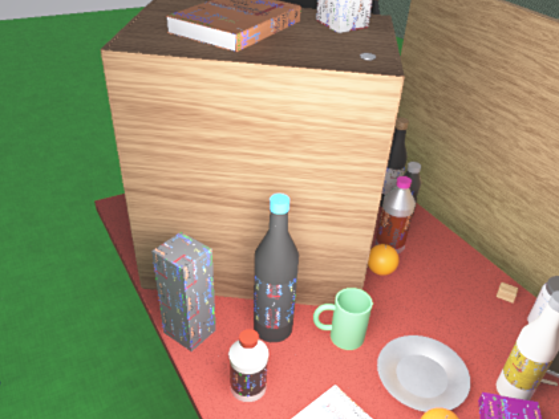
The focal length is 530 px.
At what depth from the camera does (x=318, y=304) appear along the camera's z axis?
3.449 feet

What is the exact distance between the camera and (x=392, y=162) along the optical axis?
49.60 inches

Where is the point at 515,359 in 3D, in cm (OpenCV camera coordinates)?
(38.9, 24.8, 84.7)

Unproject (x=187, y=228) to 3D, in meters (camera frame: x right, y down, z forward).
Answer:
(-0.167, 0.035, 0.968)

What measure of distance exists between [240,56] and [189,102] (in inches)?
4.19

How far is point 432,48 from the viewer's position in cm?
144.9

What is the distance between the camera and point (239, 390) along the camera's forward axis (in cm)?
85.6

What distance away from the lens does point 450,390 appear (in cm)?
89.3

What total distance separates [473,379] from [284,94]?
1.965 ft

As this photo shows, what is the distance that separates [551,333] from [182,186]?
0.641 m

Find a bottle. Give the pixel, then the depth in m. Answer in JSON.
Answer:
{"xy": [396, 215], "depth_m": 1.128}

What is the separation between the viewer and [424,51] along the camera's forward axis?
147.8cm

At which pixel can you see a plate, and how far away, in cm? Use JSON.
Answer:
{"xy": [424, 373], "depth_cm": 92.5}

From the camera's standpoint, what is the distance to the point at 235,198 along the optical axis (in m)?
0.917

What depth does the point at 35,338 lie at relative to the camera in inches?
72.37
